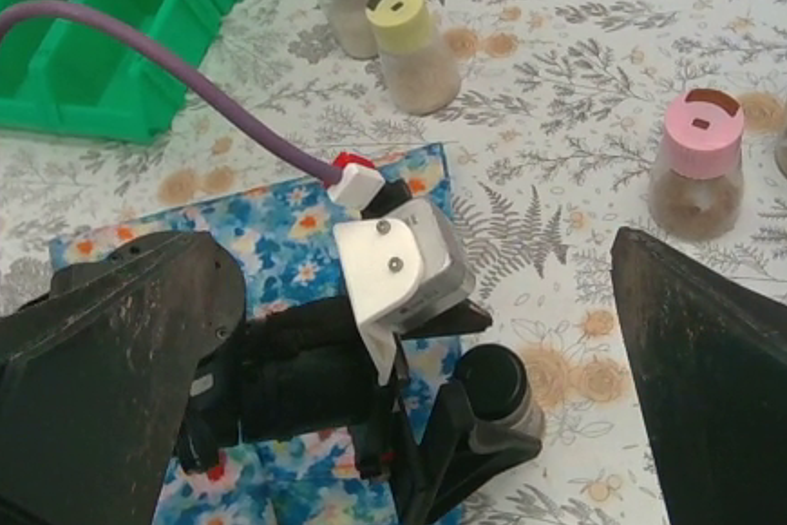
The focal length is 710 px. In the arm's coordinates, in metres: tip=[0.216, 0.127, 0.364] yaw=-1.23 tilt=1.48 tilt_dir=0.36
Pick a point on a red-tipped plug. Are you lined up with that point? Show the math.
Red-tipped plug: at (360, 178)
Where the gripper would land if lowered straight down: (567, 507)
Gap right in the image: about -0.050 m
Gap up in the image: about 0.088 m
Image right, in the arm's axes = (cos(yaw), sin(yaw)) = (cos(-1.23), sin(-1.23)) = (0.334, -0.942)
Image up, in the arm's axes = (-sin(yaw), cos(yaw)) = (0.942, 0.334)
Move = gap right * image right + gap up * image up = -0.050 * (0.334, -0.942) + 0.088 * (0.942, 0.334) = (0.066, 0.076) m
New position = tip + move = (0.216, 0.127) + (0.066, 0.076) = (0.282, 0.203) m
Length of the move = sqrt(0.066^2 + 0.076^2) = 0.101 m
Lined up (within 0.02 m)? 0.101 >= 0.02, so no
